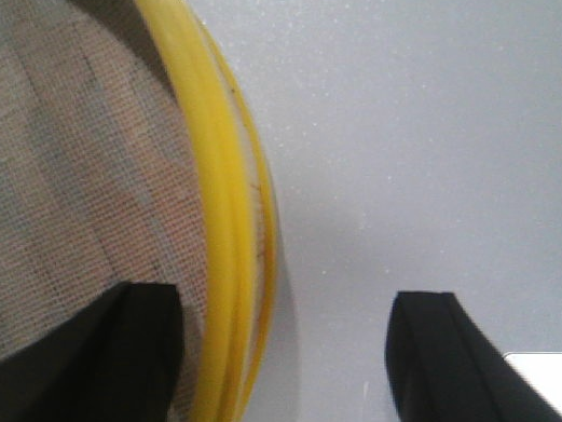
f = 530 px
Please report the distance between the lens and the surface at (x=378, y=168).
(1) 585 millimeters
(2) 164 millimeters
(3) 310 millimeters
(2)
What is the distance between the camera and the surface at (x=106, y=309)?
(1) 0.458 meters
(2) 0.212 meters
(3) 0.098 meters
(3)
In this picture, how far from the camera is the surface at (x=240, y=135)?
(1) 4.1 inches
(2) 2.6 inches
(1)
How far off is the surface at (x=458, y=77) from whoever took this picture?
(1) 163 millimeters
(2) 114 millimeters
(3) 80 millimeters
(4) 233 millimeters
(1)
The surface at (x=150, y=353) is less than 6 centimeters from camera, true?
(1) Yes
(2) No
(2)
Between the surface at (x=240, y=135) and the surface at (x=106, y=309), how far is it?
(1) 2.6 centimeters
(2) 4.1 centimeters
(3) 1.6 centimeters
(2)
